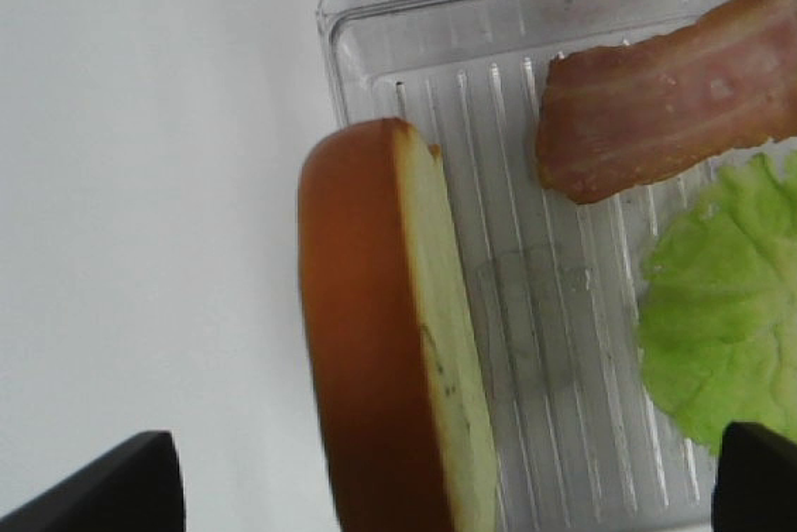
The left/right displacement of the bacon strip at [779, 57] relative to the tool tip is 9.5 cm right.
